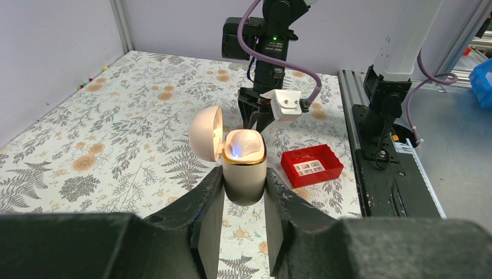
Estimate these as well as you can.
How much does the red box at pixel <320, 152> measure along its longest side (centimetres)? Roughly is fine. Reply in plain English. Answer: 11 centimeters end to end.
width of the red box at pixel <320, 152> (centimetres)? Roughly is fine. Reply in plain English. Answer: Somewhere near 7 centimeters.
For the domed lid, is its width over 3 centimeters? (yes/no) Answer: no
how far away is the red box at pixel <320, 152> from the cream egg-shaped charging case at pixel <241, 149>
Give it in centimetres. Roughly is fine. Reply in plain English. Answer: Around 42 centimeters, point to point.
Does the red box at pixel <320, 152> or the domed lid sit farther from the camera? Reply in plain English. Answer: The red box is deeper.
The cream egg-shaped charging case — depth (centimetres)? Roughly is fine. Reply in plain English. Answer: That's 12 centimeters.
